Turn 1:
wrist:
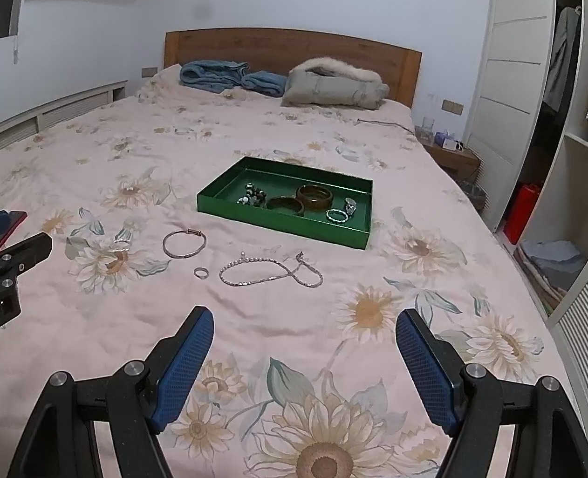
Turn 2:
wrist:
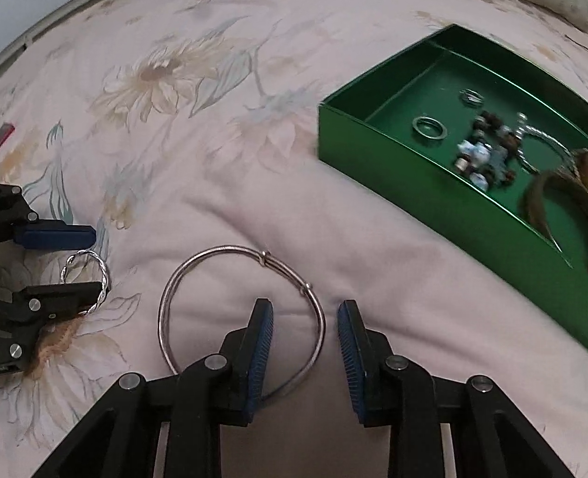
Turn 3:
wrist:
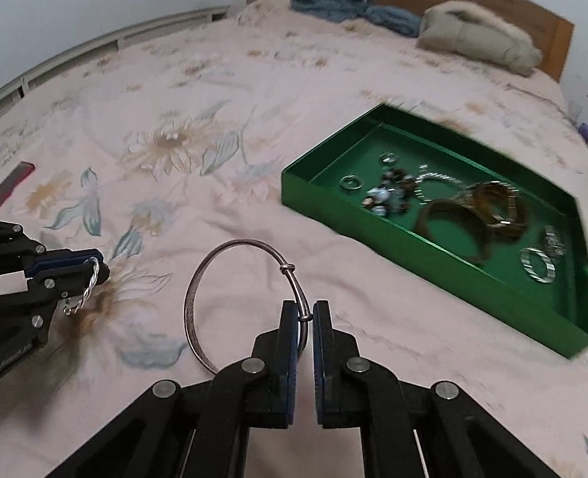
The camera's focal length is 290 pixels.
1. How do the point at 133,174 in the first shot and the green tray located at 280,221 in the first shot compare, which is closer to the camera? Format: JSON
{"result": "green tray located at 280,221 in the first shot"}
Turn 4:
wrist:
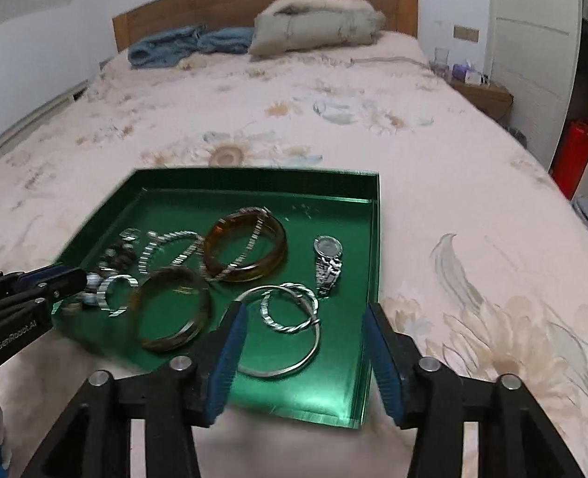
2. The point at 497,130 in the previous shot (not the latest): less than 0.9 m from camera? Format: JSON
{"result": true}
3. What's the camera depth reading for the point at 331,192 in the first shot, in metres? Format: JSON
{"result_m": 0.573}
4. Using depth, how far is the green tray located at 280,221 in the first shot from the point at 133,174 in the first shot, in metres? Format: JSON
{"result_m": 0.401}
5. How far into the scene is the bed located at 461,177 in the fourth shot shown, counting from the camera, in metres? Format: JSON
{"result_m": 0.299}
